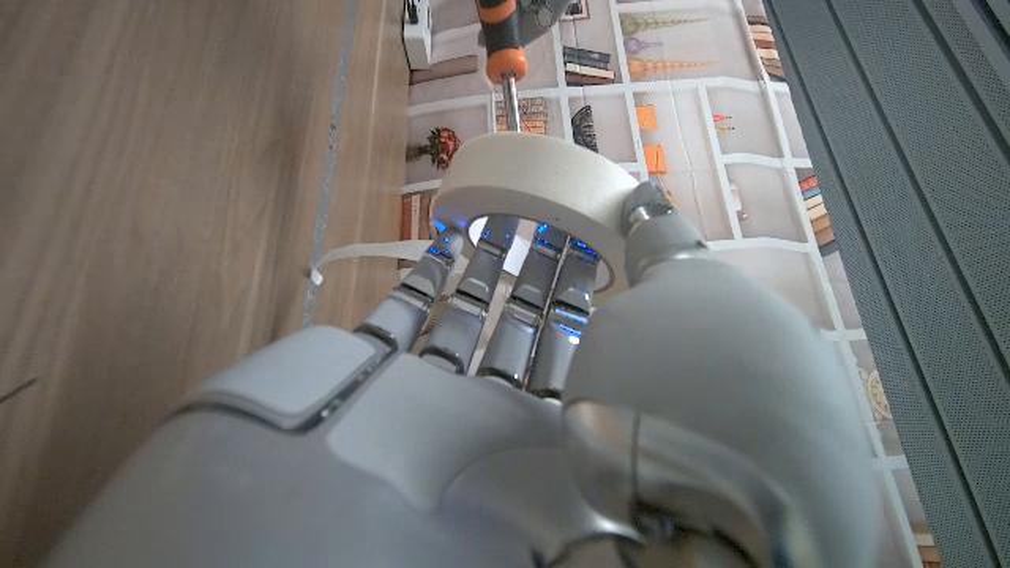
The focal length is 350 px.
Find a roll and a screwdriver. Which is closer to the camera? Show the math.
Roll: pixel (537, 174), depth ≈ 12.2 cm
Screwdriver: pixel (508, 57), depth ≈ 25.6 cm
Depths: 12.2 < 25.6
Closer: roll
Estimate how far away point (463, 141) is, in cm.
72.2
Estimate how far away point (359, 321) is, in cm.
46.1
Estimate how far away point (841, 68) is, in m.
1.37
